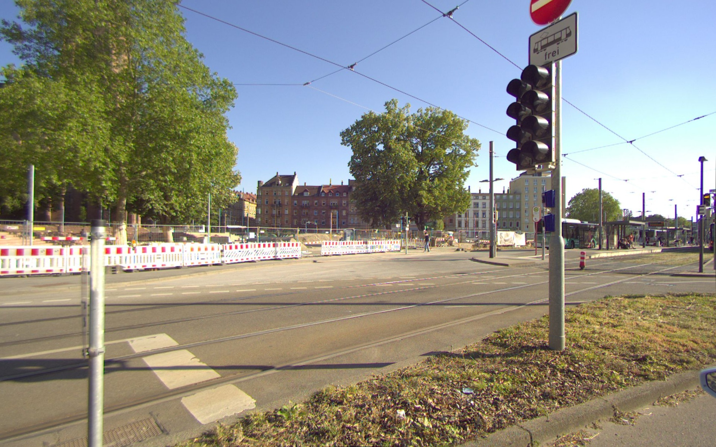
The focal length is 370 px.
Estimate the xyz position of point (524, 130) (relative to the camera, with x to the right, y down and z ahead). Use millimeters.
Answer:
(1862, -1042, 4178)

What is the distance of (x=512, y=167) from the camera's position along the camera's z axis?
4.60 m

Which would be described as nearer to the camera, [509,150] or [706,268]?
[509,150]

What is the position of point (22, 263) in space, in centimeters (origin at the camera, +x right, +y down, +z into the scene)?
(-1573, 166, 1705)

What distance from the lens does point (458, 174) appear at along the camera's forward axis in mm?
55305

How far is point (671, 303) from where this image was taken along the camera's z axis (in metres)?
6.95

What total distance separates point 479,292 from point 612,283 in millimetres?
4984

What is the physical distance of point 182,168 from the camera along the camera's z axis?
29.1m

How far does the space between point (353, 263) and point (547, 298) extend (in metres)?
10.6

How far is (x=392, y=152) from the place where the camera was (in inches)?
1931

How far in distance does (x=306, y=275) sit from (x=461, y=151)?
5398cm

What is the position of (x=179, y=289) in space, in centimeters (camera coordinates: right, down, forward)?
(-475, 161, 962)

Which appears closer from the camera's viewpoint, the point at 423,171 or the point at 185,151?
the point at 185,151

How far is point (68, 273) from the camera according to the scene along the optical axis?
1335 cm

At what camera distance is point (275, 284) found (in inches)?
412

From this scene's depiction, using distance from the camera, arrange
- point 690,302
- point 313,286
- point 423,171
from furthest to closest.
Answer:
point 423,171 > point 313,286 > point 690,302

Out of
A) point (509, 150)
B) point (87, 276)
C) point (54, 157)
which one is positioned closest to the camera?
point (509, 150)

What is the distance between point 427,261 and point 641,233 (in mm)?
54232

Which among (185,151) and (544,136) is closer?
(544,136)

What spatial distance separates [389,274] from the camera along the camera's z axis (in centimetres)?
1287

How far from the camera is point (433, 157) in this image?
59227mm

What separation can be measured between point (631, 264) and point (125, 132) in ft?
117

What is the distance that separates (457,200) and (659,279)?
41.8m
